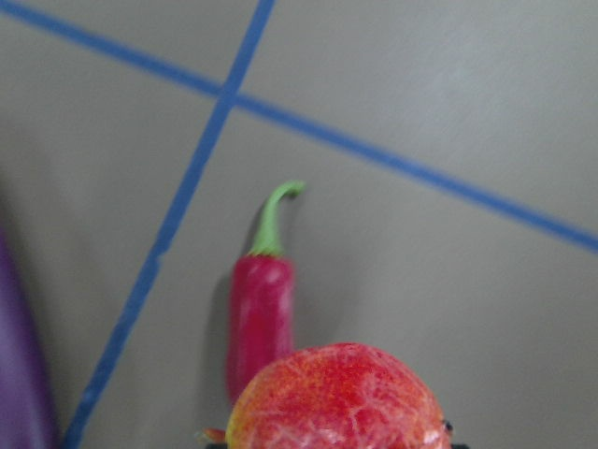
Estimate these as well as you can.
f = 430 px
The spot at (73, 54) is 0 mm above the work surface.
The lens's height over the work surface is 256 mm.
